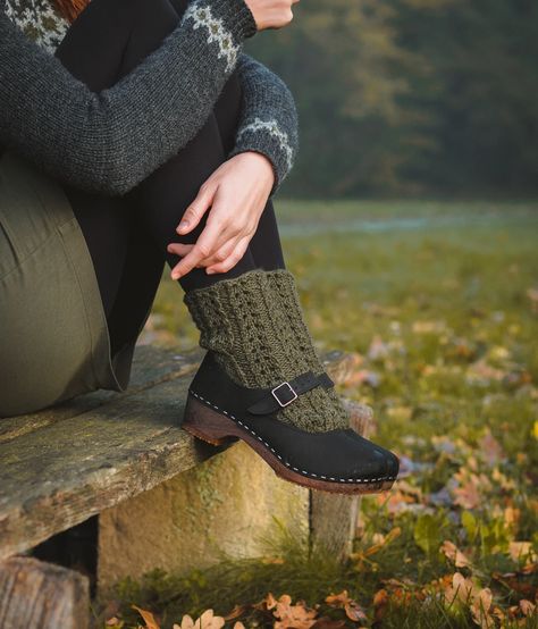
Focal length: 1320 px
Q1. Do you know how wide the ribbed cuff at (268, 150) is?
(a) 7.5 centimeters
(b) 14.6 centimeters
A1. a

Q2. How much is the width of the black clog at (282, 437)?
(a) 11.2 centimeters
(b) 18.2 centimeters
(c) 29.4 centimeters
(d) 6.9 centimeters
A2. a

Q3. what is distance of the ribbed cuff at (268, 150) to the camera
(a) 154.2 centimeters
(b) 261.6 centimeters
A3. a

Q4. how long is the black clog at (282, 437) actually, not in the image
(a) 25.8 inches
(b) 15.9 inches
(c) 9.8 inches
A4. c

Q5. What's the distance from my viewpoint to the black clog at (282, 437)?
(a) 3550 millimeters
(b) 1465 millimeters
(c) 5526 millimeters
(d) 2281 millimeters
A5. b

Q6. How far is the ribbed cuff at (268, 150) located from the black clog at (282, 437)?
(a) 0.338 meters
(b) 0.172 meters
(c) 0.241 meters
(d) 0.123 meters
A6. a

